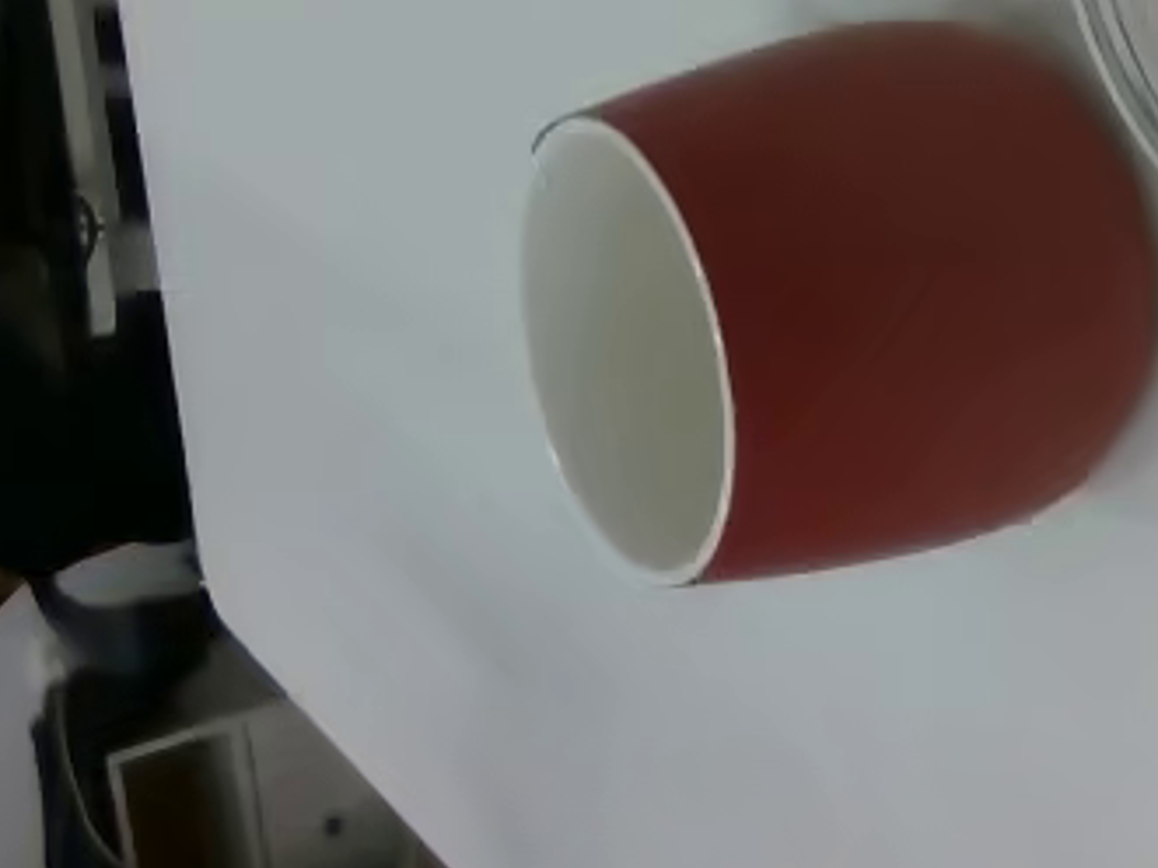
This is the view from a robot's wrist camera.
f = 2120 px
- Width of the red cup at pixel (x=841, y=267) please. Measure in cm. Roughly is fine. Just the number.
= 11
